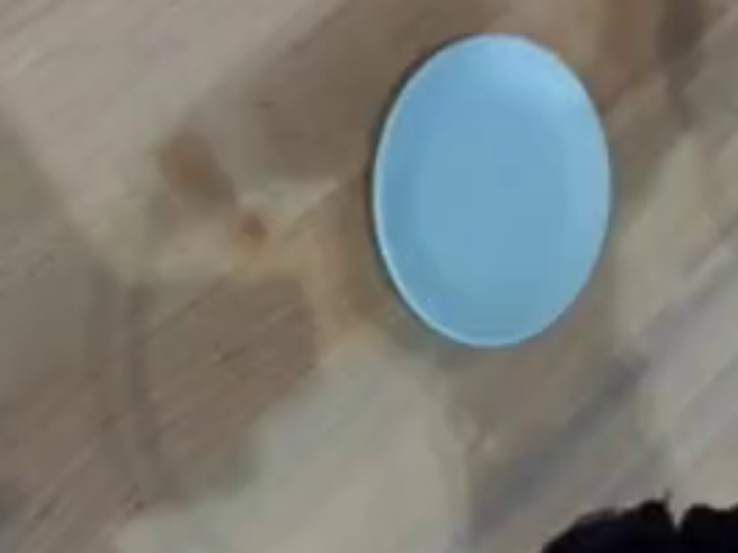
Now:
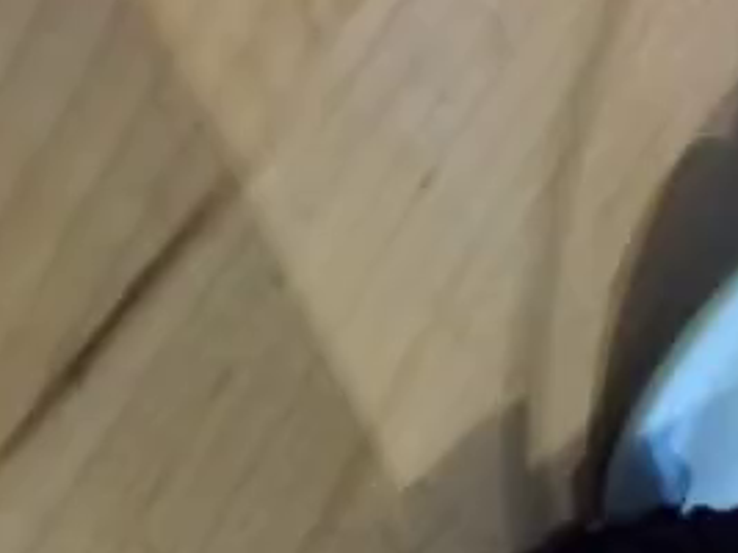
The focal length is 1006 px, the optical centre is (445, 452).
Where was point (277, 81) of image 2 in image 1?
out of view
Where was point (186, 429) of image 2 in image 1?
[158, 12]
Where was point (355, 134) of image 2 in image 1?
out of view
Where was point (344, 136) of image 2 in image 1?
out of view
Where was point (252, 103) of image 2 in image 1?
out of view
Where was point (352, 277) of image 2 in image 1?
out of view
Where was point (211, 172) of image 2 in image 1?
out of view
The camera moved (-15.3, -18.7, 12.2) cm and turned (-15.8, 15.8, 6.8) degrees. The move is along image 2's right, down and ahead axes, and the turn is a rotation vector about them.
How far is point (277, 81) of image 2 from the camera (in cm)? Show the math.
In image 1: out of view, so can't triangulate
Estimated depth ~ 9.4 cm
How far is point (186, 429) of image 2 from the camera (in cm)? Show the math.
In image 1: (158, 12)
Lens distortion: small
With the camera's turn undone = (158, 12) rotated by (15.8, -15.8, -6.8) degrees = (-371, -413)
Parallax in y = -413 - 429 = -842 px
Pixels from centre = -413 - 452 = -865 px
Depth = (focal length * move down - pixels from centre * move ahead) / parallax = (1006 * (-18.7) - (-865) * 12.2) / (-842) = (-18812.2 - (-10553)) / (-842) = -8259.2 / (-842) = 9.8 cm
